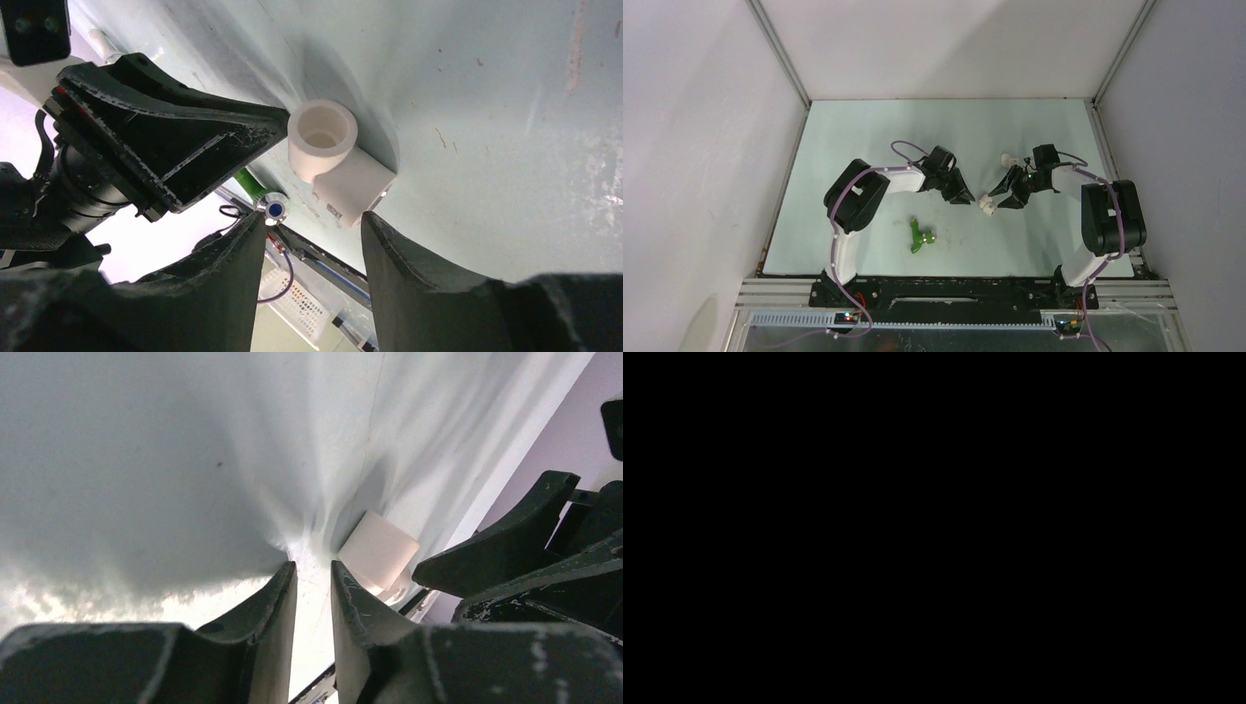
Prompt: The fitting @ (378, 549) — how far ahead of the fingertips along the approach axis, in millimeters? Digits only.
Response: 15

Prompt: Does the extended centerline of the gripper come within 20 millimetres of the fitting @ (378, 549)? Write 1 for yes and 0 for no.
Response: 0

